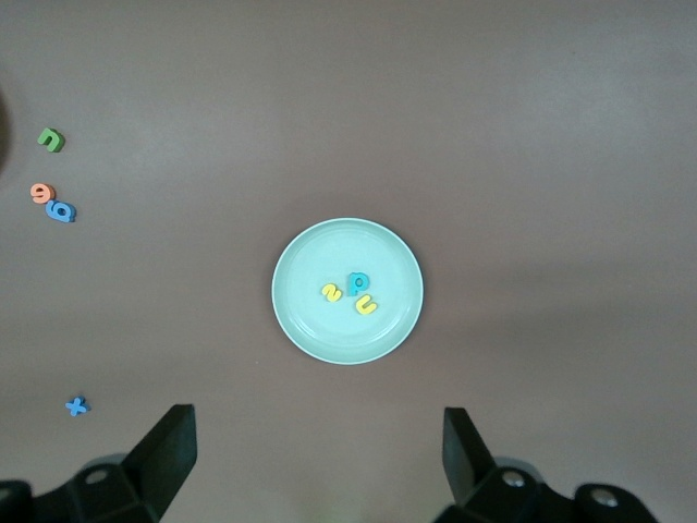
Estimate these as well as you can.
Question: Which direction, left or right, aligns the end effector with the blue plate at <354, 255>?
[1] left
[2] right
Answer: 2

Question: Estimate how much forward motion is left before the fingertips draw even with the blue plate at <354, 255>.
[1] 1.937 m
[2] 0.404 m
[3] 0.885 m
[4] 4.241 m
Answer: 2

